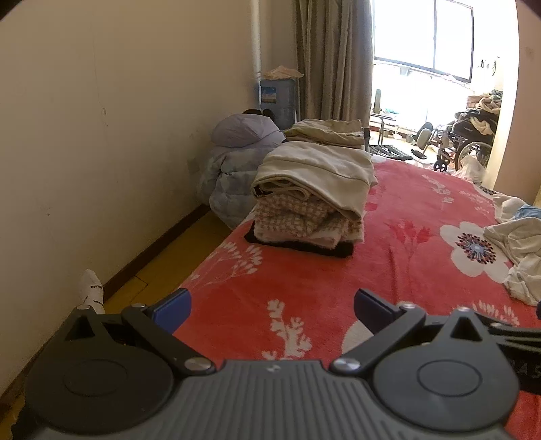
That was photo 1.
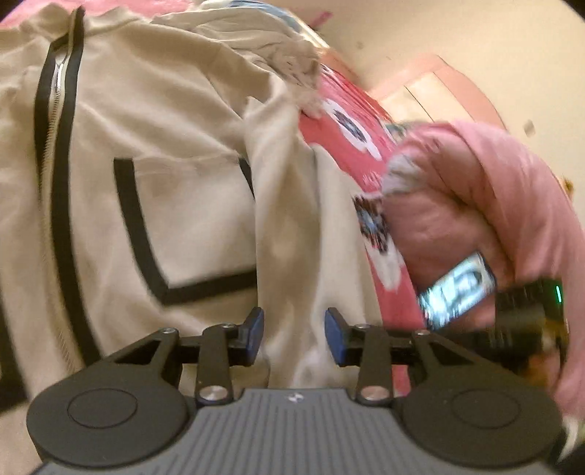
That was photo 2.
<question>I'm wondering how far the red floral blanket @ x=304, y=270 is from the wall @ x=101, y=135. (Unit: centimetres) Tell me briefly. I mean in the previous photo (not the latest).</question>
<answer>92.2cm</answer>
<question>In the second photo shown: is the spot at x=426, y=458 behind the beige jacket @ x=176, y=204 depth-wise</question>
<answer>no</answer>
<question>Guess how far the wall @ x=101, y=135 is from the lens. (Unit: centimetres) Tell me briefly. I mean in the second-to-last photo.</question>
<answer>Its depth is about 79.3cm.</answer>
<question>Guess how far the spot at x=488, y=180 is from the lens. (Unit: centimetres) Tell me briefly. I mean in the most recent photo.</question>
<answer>Close to 35.1cm.</answer>
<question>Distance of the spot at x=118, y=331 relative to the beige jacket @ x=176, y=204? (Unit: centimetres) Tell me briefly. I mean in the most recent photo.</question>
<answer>About 9.2cm.</answer>
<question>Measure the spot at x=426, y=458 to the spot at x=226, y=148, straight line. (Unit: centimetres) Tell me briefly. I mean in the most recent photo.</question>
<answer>Close to 24.1cm.</answer>
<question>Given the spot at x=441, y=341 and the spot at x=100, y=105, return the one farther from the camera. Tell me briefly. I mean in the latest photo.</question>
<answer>The more distant is the spot at x=100, y=105.</answer>
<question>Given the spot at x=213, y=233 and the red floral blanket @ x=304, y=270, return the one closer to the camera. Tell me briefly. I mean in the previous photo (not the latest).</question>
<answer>Closer: the red floral blanket @ x=304, y=270</answer>
